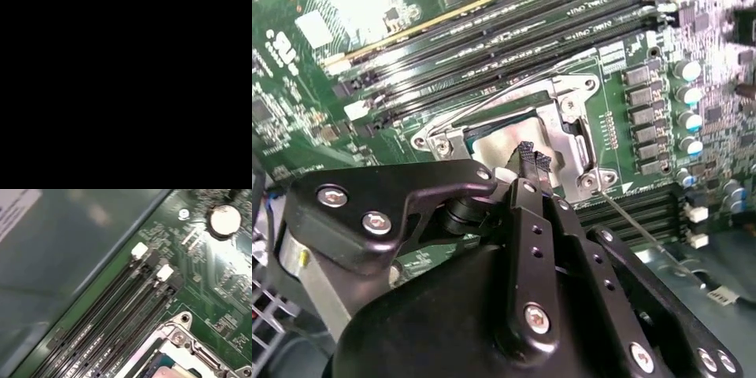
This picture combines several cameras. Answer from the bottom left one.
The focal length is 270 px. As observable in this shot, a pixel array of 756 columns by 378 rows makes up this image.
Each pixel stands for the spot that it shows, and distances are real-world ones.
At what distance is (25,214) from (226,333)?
0.460 ft

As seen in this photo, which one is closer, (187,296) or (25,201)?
(25,201)

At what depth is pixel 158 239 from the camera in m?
0.18

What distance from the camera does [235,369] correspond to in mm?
167

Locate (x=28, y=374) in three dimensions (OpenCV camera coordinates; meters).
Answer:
(-0.064, 0.061, 0.181)

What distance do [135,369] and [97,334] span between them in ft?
0.11

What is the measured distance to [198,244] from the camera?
0.18 meters

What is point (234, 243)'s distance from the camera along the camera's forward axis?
0.18 meters

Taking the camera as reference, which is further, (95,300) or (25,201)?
(95,300)

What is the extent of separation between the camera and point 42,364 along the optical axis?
0.18m

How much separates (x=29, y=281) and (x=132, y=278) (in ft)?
0.25

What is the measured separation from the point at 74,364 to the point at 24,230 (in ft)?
0.37

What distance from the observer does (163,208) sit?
18.3 cm

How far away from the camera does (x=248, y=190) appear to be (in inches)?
7.03

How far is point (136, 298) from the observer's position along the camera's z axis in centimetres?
17.6

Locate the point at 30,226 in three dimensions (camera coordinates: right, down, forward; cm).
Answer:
(-3.0, -1.8, 9.0)

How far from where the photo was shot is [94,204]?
114 mm

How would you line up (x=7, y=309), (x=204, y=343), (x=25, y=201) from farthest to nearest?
(x=204, y=343)
(x=7, y=309)
(x=25, y=201)

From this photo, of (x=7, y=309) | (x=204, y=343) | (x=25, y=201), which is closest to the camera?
(x=25, y=201)

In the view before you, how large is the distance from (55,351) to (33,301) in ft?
0.19

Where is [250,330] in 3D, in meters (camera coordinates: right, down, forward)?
(0.084, 0.031, 0.169)

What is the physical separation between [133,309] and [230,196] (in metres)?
0.10

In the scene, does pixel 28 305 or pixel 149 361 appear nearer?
pixel 28 305
